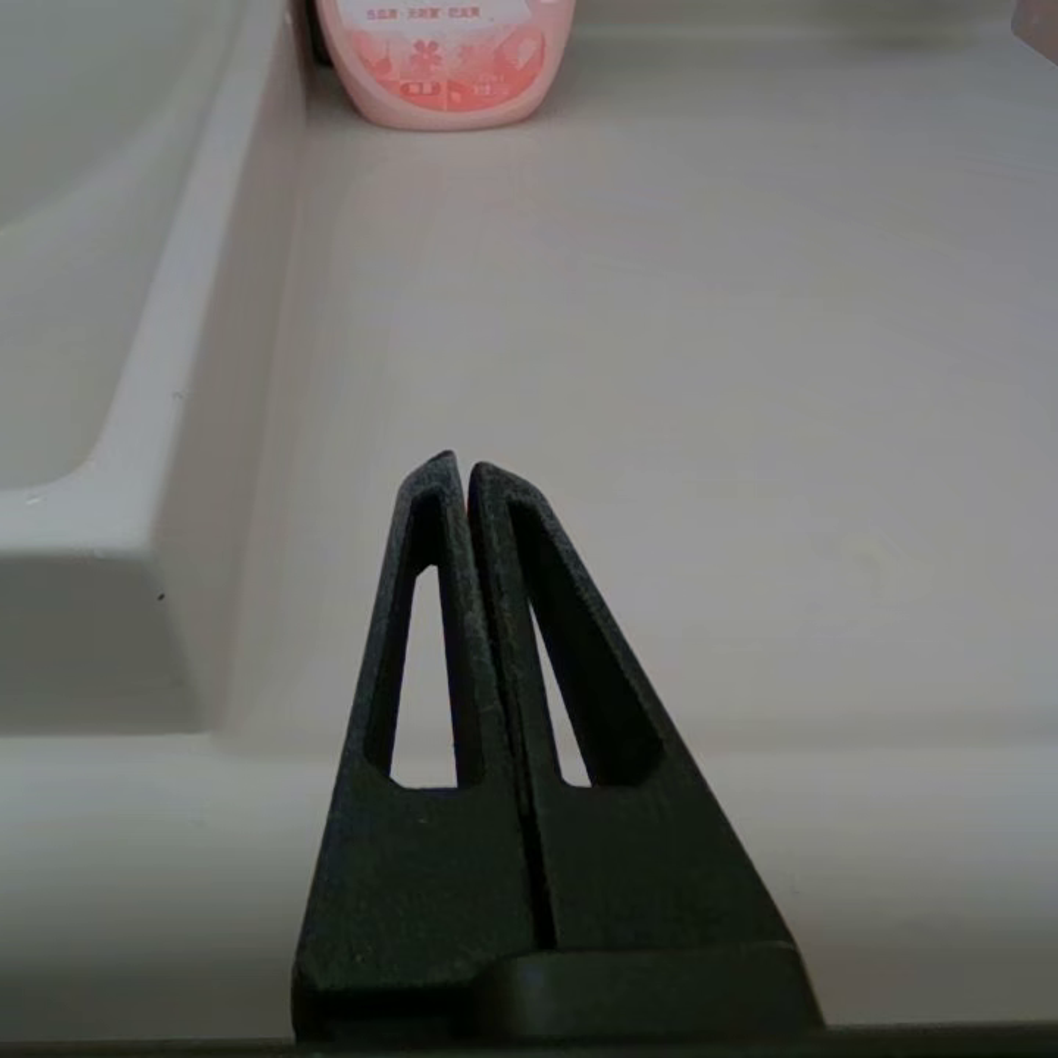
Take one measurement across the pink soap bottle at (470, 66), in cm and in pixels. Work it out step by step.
Real span ≈ 9.3 cm
Edge pixels: (334, 66), (559, 66)
Apparent span = 559 - 334 = 225 px
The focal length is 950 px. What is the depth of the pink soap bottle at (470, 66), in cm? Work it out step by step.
Distance from the camera = focal length × real span / apparent span = 950 × 9.3 / 225 = 39.3 cm
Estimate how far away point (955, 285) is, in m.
0.319
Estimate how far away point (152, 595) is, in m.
0.173
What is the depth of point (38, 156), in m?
0.410
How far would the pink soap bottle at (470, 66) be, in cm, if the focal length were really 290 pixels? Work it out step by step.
Distance from the camera = focal length × real span / apparent span = 290 × 9.3 / 225 = 12.0 cm
